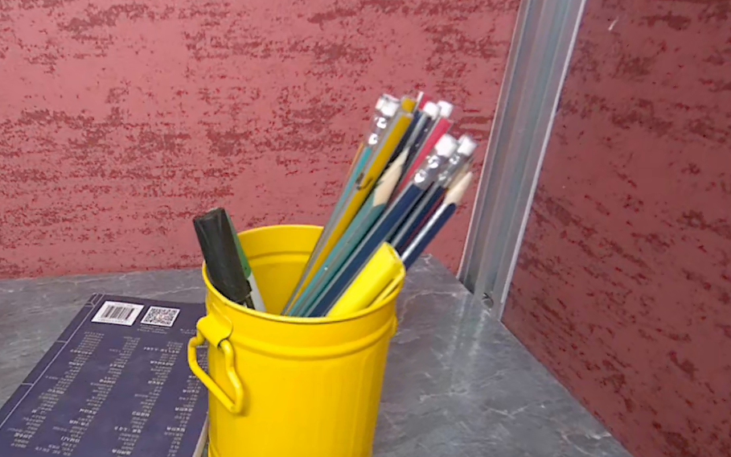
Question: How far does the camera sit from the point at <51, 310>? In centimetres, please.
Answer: approx. 39.4 cm

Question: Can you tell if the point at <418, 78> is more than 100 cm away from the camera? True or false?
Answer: false

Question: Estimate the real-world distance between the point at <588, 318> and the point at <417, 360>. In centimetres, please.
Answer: approx. 14.4 cm

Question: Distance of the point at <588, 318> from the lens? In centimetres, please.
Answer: approx. 47.5 cm

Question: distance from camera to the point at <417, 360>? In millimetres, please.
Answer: approx. 408 mm

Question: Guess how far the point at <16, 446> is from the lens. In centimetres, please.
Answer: approx. 25.3 cm

